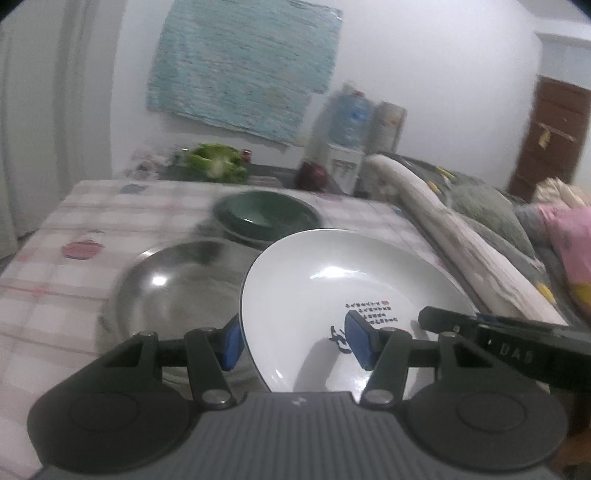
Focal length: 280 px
Give the pixel coordinates of the large steel bowl. Write "none" for anything that's not in the picture.
(173, 295)
Where in the image do you see a dark green bowl, and how far from the camera (in m)? Write "none" for anything that's not in the picture.
(266, 216), 0.42 m
What distance is the white plate seen at (332, 288) from the camera at? Write "none" for anything that's not in the picture.
0.20 m
